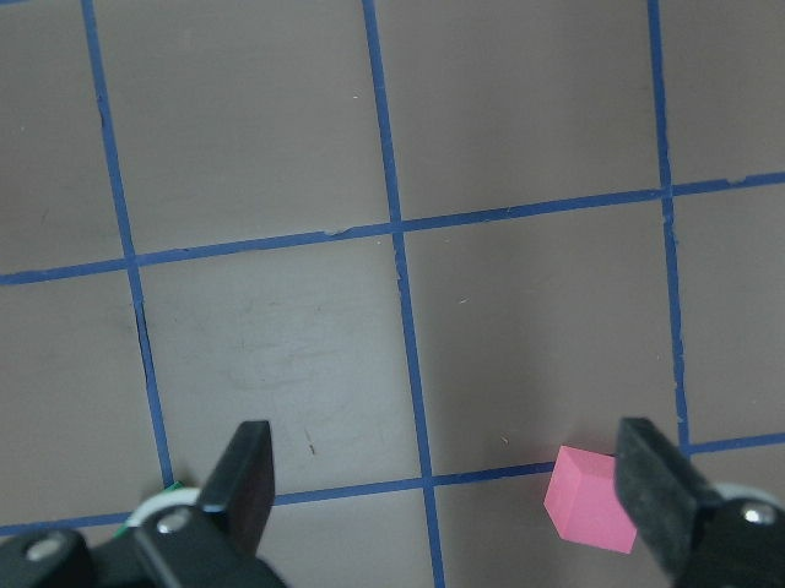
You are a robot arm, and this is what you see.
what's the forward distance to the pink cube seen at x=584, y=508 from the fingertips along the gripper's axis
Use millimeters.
277 mm forward.
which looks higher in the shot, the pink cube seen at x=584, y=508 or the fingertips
In the shot, the fingertips appear higher than the pink cube seen at x=584, y=508.
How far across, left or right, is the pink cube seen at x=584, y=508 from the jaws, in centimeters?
Roughly 13.1 cm to the right.
